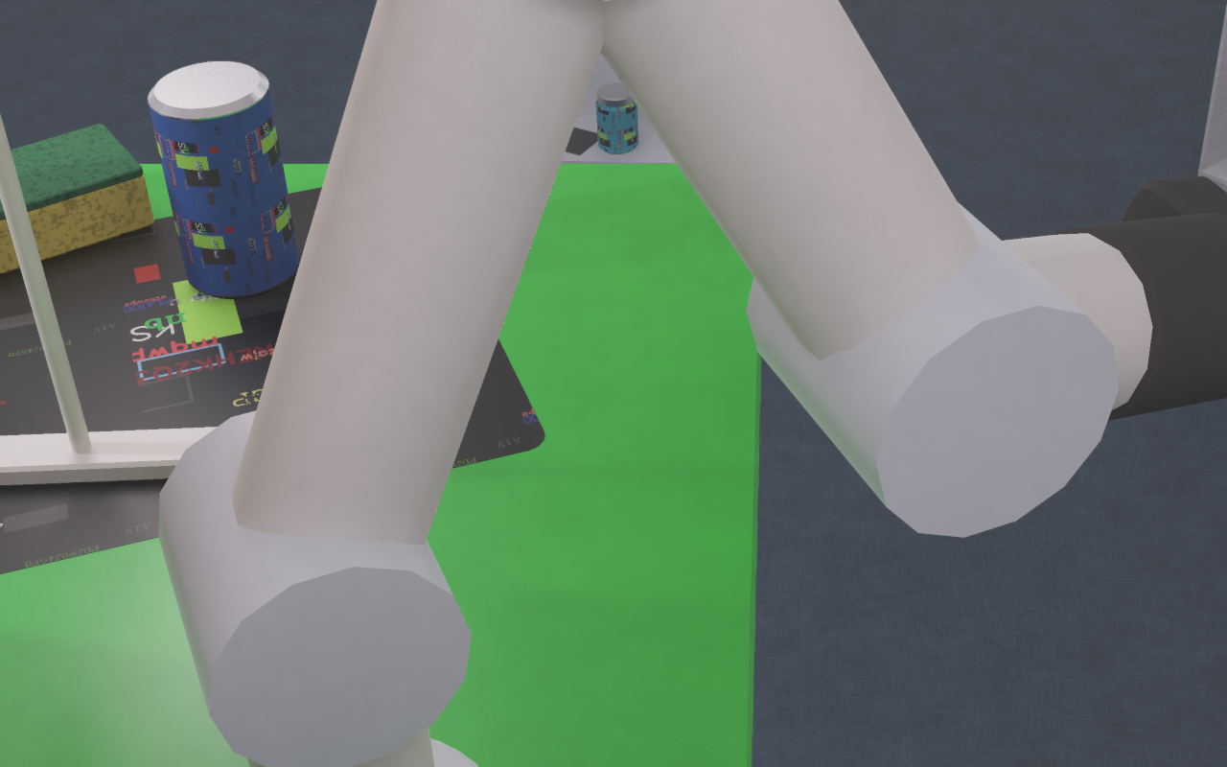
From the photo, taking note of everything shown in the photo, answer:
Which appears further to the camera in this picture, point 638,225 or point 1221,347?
point 638,225

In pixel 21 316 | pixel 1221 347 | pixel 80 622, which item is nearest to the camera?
pixel 1221 347

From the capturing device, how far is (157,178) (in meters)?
1.140

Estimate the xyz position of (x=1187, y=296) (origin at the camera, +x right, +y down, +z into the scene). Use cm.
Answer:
(18.9, -2.9, 58.2)

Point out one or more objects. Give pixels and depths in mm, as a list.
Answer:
- can [225, 178]: 968 mm

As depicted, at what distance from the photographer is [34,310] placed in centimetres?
83.5

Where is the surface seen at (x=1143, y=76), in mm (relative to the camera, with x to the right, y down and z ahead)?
(926, -537, 3086)

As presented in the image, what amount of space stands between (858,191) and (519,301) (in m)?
0.518

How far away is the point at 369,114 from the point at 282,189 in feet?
1.741

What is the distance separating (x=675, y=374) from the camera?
93.8 centimetres

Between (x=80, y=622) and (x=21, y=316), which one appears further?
(x=21, y=316)

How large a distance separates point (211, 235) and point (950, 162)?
205.1 centimetres

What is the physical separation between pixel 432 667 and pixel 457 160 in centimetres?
17.0

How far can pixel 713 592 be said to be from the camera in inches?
31.49

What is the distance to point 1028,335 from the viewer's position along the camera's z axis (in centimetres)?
51.3

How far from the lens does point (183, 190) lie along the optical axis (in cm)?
97.6

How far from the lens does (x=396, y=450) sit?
0.522m

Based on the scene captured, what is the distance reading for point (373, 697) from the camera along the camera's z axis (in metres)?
0.555
